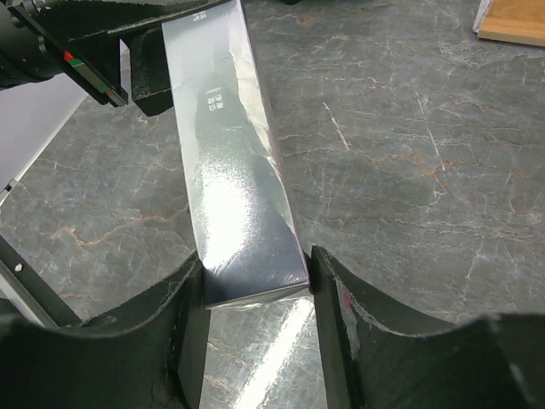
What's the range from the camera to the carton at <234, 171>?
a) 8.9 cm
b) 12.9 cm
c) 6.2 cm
b)
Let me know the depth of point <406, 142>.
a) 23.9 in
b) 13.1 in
b)
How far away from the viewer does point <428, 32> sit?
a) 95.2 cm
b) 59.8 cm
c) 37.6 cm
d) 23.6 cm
c)
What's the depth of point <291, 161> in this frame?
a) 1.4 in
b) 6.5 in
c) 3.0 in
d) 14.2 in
d)
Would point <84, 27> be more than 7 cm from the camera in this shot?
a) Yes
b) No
a)
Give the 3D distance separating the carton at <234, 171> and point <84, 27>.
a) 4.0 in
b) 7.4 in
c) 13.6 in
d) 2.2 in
a)
